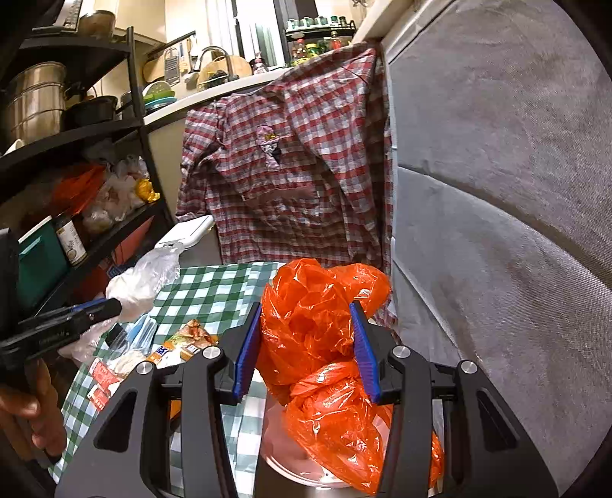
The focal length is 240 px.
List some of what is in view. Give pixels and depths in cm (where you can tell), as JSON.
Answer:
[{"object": "pink bin", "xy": [291, 464]}, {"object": "clear bag", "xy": [142, 280]}, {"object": "grey covered wall", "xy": [497, 230], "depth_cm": 15.1}, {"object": "crumpled orange plastic bag", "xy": [318, 345], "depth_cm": 11.2}]

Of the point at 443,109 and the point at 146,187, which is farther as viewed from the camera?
the point at 146,187

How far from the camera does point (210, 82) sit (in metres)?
0.915

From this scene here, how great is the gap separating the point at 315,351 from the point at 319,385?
1.8cm

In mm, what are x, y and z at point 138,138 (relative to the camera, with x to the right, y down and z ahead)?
(-694, -470, 708)

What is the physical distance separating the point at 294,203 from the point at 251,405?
1.885ft

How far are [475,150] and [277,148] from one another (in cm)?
58.7

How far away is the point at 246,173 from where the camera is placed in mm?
759

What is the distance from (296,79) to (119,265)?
0.815 metres

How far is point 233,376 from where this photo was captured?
0.068m

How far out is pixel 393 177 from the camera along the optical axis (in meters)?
0.429

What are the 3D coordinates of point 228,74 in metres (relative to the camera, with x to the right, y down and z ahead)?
(-0.411, -0.934, 0.934)

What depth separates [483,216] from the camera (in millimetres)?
171

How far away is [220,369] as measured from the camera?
0.233ft

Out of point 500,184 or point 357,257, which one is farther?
point 357,257

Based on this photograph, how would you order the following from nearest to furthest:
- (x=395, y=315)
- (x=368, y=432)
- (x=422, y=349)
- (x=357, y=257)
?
(x=368, y=432), (x=422, y=349), (x=395, y=315), (x=357, y=257)

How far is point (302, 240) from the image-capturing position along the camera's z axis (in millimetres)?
809

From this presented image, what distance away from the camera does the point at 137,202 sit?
78.2 cm
